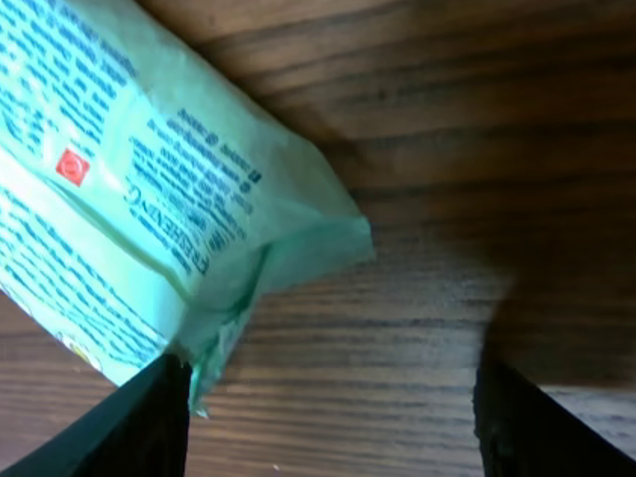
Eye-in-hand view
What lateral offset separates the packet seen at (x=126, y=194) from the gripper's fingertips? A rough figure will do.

Left 4 cm

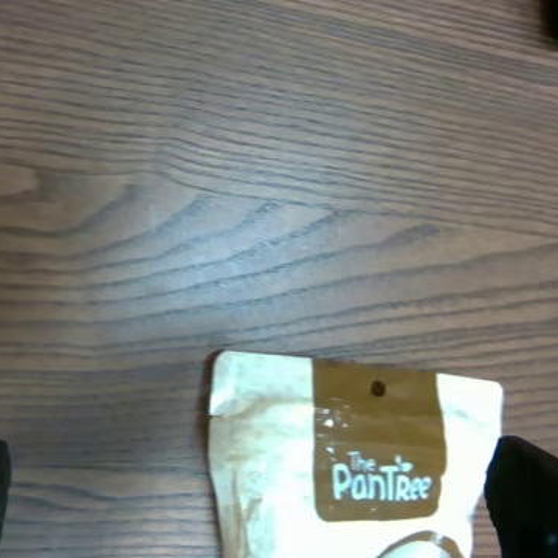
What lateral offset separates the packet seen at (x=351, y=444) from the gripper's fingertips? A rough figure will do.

Right 5 cm

